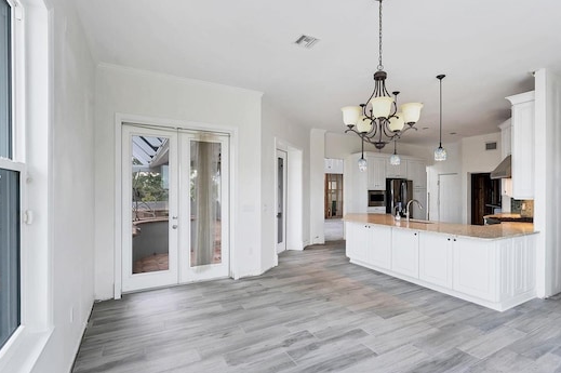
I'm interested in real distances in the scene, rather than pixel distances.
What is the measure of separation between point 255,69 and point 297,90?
0.94 metres

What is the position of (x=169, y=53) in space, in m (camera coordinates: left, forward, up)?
(1.23, 3.52, 1.48)

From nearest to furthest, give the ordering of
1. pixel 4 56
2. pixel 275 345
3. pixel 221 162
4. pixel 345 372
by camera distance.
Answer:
pixel 4 56 < pixel 345 372 < pixel 275 345 < pixel 221 162

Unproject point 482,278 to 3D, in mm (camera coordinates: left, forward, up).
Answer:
(-2343, 3238, -1064)

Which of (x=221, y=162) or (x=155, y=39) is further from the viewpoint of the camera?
(x=221, y=162)

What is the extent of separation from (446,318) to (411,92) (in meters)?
3.19

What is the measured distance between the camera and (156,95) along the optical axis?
4.13 m

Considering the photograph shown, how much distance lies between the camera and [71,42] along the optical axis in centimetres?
256

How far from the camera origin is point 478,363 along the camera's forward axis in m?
2.17

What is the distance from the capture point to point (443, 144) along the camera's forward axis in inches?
334

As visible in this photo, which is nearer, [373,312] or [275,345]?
[275,345]

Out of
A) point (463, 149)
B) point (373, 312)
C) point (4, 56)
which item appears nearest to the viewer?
point (4, 56)

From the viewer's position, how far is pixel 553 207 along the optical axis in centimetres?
362

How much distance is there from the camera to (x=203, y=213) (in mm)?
4449

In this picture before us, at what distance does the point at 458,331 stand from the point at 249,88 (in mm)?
4022

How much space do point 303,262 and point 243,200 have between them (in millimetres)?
1837

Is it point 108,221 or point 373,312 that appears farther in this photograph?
point 108,221

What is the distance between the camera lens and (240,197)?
461 cm

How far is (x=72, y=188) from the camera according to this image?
8.32 feet

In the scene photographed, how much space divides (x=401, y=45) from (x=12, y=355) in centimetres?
371

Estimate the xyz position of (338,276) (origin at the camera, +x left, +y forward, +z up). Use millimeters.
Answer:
(-936, 4615, -1418)

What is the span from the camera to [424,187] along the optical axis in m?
8.69

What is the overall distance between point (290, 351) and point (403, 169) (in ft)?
23.1
